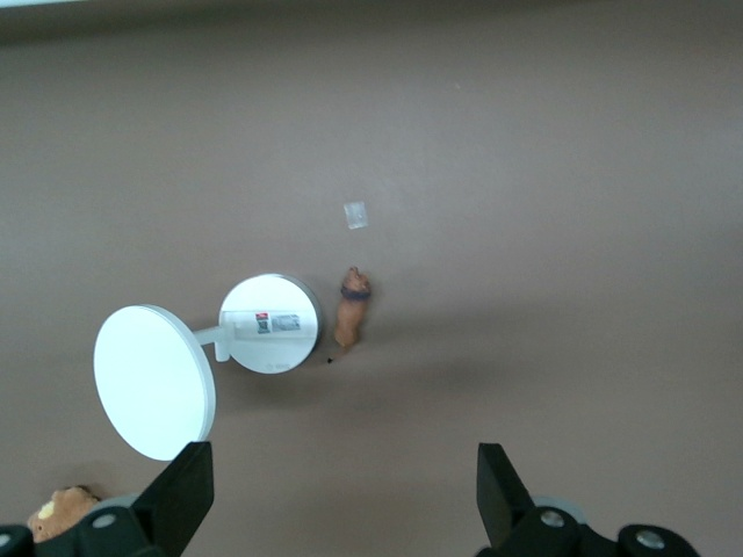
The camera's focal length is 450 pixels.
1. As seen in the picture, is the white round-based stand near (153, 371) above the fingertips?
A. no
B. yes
B
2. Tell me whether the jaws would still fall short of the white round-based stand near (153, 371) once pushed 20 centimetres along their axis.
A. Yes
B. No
B
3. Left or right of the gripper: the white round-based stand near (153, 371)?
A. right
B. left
B
